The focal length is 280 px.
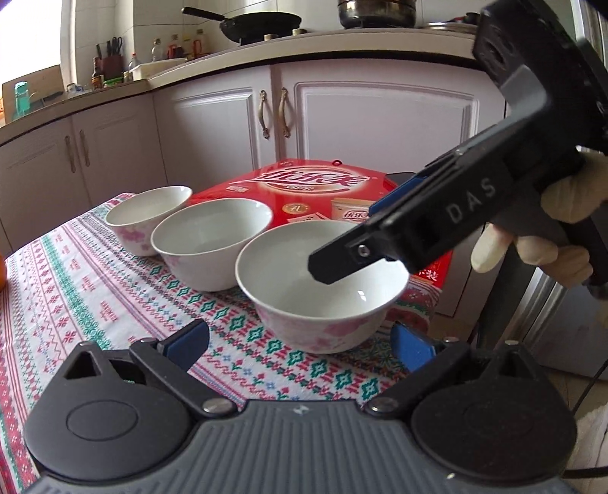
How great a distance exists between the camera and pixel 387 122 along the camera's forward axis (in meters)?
0.58

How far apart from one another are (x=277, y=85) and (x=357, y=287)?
0.67 m

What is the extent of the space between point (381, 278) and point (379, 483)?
156mm

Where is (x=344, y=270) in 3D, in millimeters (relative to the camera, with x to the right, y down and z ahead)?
(20, 7, 127)

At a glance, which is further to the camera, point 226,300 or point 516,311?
point 516,311

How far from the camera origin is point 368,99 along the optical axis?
571mm

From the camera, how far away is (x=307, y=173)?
532 millimetres

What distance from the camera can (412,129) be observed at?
1.827 ft

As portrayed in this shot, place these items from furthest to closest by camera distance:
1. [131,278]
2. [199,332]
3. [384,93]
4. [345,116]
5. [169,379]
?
[345,116]
[384,93]
[131,278]
[199,332]
[169,379]

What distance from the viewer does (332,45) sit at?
495mm

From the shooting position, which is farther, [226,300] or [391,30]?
[391,30]

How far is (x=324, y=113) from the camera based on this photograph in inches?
25.48

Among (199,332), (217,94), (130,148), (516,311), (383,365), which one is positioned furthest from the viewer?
(130,148)

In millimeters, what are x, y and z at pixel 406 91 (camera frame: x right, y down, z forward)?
(231, -360, 515)

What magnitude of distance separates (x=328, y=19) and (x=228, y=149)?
70.7 centimetres

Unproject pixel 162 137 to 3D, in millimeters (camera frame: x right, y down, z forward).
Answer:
(-581, -495, 1017)

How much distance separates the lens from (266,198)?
1.435 ft

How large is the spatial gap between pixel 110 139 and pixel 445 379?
3.892 ft

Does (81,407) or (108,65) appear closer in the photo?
(81,407)

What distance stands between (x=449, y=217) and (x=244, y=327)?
0.16 metres

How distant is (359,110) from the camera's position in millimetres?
596

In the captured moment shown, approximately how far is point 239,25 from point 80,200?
2.777 ft

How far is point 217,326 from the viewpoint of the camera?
20.3 cm
